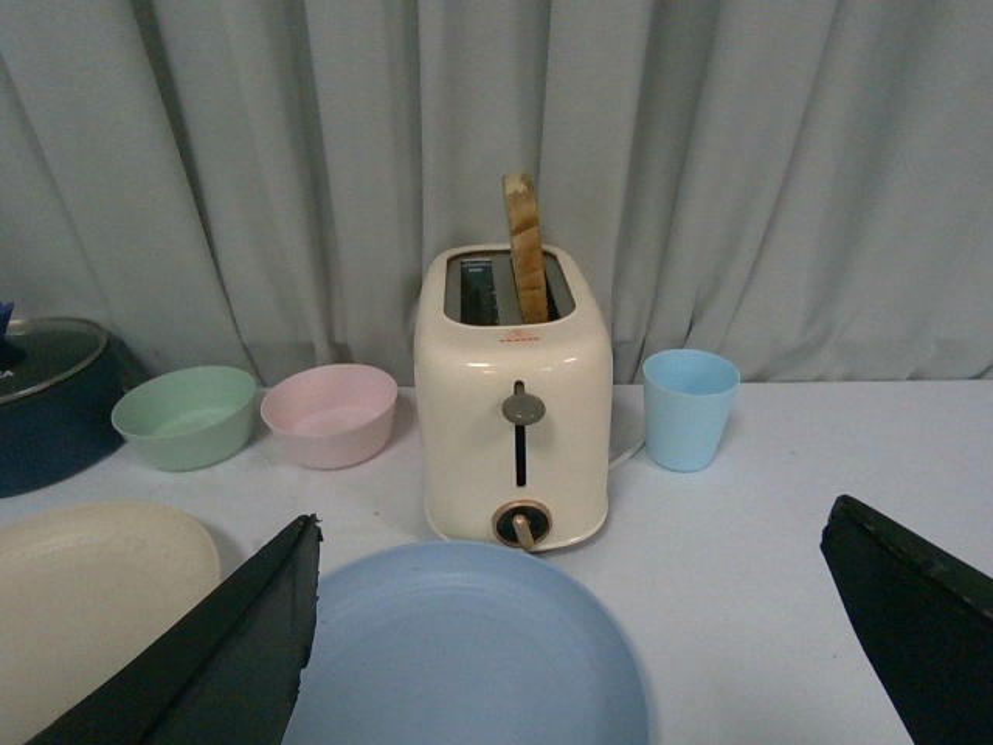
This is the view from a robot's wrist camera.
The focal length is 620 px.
Prompt: Looking down the gripper's axis, how far ahead of the tips is the blue plate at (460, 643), in cm? Format: JSON
Response: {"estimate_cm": 16.5}

Prompt: How far should the fingers shift up or down, in the wrist frame, to be in line with the blue plate, in cm? Format: JSON Use signs: + is up.
Response: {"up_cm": -25.2}

Prompt: Relative to the gripper, how far over to the left or right is the blue plate, in cm? Format: JSON Count right as positive.
Response: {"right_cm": -3.1}

